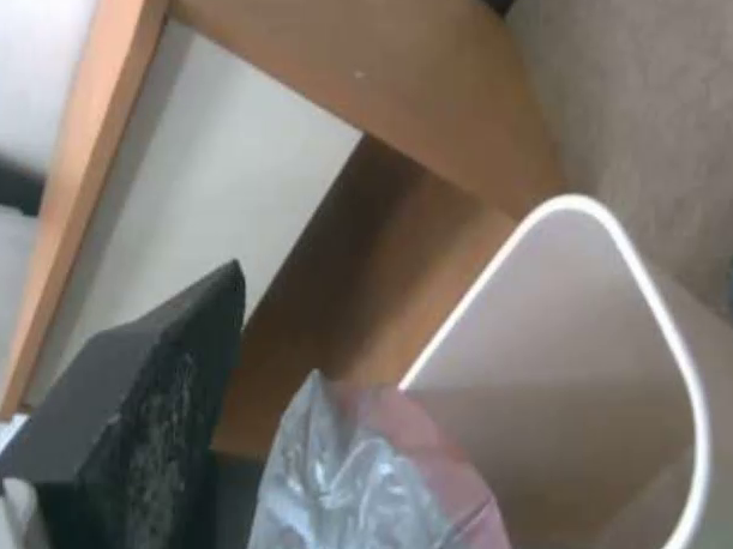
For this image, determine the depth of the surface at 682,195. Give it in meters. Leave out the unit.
0.520

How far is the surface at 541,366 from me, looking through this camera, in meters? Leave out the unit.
0.386

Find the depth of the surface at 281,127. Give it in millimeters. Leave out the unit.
437

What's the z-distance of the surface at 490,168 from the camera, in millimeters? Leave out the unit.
527

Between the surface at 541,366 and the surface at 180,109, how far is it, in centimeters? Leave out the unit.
27.9

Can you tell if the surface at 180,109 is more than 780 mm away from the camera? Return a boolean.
False

